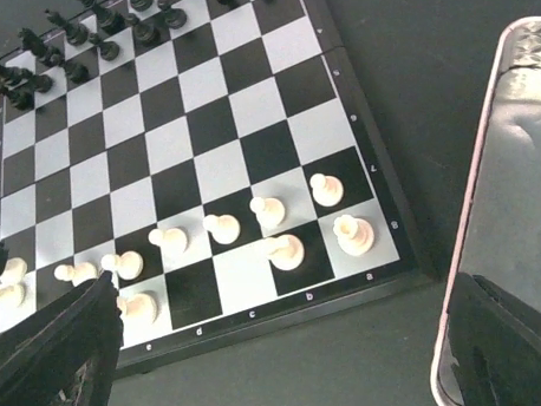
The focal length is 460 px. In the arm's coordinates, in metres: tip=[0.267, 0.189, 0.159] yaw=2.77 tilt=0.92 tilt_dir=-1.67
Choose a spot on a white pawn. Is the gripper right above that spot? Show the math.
White pawn: at (268, 210)
Where the gripper would land: (387, 329)
Error right in the image ≈ -0.052 m
Error up in the image ≈ 0.058 m
Image right, in the arm's axes = (cos(yaw), sin(yaw)) = (cos(2.77), sin(2.77)) = (-0.932, 0.363)
Image up, in the arm's axes = (-sin(yaw), cos(yaw)) = (-0.363, -0.932)
Move = error right · image right + error up · image up = -0.052 · (-0.932, 0.363) + 0.058 · (-0.363, -0.932) = (0.027, -0.073) m
New position = tip + move = (0.267, 0.189) + (0.027, -0.073) = (0.294, 0.116) m
Distance to move = √(0.027² + (-0.073)²) = 0.078 m
Lined up (within 0.02 m)? 0.078 ≥ 0.02, so no
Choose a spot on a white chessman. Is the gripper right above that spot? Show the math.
White chessman: at (326, 187)
Where the gripper would land: (387, 329)
Error right in the image ≈ -0.018 m
Error up in the image ≈ 0.066 m
Image right, in the arm's axes = (cos(yaw), sin(yaw)) = (cos(2.77), sin(2.77)) = (-0.932, 0.363)
Image up, in the arm's axes = (-sin(yaw), cos(yaw)) = (-0.363, -0.932)
Move = error right · image right + error up · image up = -0.018 · (-0.932, 0.363) + 0.066 · (-0.363, -0.932) = (-0.007, -0.068) m
New position = tip + move = (0.267, 0.189) + (-0.007, -0.068) = (0.260, 0.121) m
Distance to move = √((-0.007)² + (-0.068)²) = 0.068 m
Lined up (within 0.02 m)? 0.068 ≥ 0.02, so no
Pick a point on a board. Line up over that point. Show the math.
Board: at (245, 104)
Where the gripper would land: (387, 329)
Error right in the image ≈ -0.071 m
Error up in the image ≈ 0.130 m
Image right, in the arm's axes = (cos(yaw), sin(yaw)) = (cos(2.77), sin(2.77)) = (-0.932, 0.363)
Image up, in the arm's axes = (-sin(yaw), cos(yaw)) = (-0.363, -0.932)
Move = error right · image right + error up · image up = -0.071 · (-0.932, 0.363) + 0.130 · (-0.363, -0.932) = (0.019, -0.147) m
New position = tip + move = (0.267, 0.189) + (0.019, -0.147) = (0.286, 0.042) m
Distance to move = √(0.019² + (-0.147)²) = 0.148 m
Lined up to begin with (within 0.02 m)? 0.148 ≥ 0.02, so no
